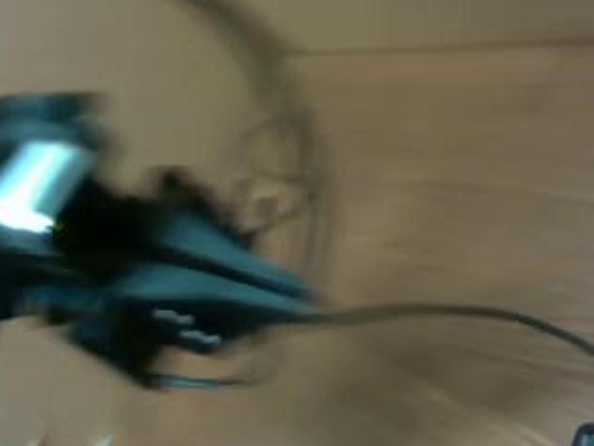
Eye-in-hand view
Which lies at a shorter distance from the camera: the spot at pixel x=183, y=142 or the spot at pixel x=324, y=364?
Closer: the spot at pixel x=324, y=364
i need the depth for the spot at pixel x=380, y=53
860mm or so.
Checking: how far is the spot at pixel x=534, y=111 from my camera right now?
It's 643mm away.
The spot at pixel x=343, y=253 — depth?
Looks like 754mm.
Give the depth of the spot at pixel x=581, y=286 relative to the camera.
The camera is 538mm from the spot at pixel x=581, y=286.
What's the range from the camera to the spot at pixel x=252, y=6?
The camera is 925mm from the spot at pixel x=252, y=6.
